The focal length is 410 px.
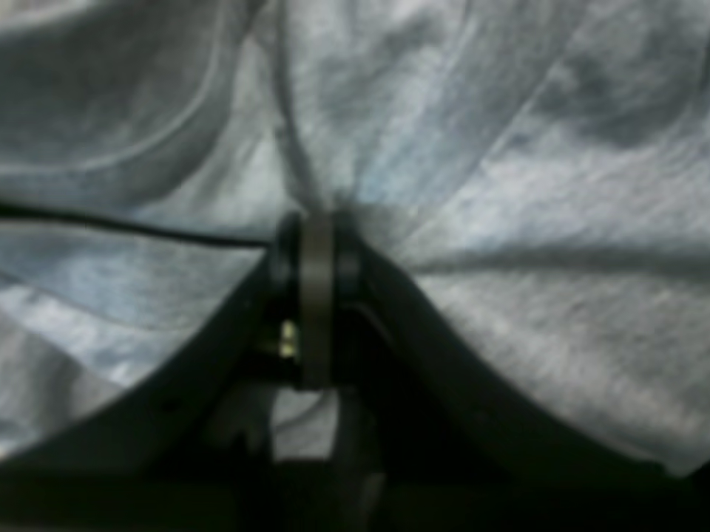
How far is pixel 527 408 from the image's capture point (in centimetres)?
6.1

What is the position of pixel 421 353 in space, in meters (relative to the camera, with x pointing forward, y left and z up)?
(0.070, -0.011, -0.015)

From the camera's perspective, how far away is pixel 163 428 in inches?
2.02

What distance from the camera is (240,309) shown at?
0.081m

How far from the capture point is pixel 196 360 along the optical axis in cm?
6.6

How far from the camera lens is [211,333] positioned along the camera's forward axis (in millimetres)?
74

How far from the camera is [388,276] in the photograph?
0.091 m

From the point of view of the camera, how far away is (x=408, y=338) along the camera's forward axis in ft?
0.240

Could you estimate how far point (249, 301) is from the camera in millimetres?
84

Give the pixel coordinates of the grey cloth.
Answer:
(553, 222)

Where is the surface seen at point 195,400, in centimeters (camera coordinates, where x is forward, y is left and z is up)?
(5.8, 2.3, -2.0)
